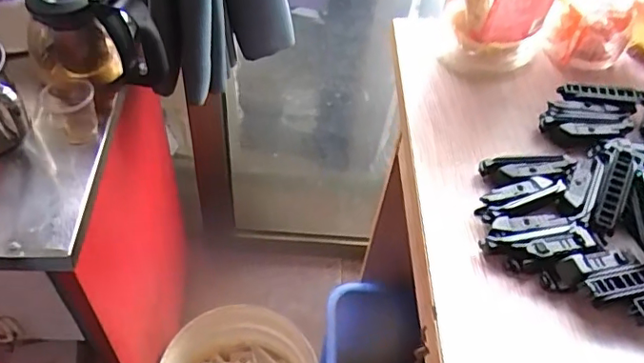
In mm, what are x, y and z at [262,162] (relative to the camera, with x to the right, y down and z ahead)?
(-151, -48, 1389)

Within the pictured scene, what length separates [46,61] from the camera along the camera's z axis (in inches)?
23.97

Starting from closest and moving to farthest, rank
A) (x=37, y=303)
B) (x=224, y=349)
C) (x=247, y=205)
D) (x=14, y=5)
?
(x=37, y=303) < (x=14, y=5) < (x=224, y=349) < (x=247, y=205)

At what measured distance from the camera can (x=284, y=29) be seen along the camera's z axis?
664 millimetres

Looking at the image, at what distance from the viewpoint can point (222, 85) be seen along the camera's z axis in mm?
709

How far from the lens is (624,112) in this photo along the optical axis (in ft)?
1.748

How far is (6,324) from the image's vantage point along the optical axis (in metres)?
0.598

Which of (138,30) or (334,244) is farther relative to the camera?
(334,244)

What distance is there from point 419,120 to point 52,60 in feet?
1.358

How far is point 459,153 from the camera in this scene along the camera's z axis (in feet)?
1.657

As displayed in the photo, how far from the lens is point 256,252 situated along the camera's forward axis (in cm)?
133.2

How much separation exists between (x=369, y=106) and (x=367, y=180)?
38.9 centimetres

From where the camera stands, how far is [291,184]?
143.2cm

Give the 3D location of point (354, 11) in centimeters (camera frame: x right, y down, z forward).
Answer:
(4.8, -25.4, 83.0)

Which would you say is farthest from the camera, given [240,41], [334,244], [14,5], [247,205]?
[247,205]

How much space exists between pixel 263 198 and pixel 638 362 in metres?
1.130

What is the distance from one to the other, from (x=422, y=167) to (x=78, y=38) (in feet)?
1.262

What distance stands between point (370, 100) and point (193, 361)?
22.76 inches

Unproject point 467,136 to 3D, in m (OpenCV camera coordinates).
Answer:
(0.133, -0.042, 0.524)

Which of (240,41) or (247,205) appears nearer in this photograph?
(240,41)

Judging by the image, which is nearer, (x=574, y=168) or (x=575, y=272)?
(x=575, y=272)

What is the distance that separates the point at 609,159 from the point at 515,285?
0.143 meters

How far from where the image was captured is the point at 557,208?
0.462 m
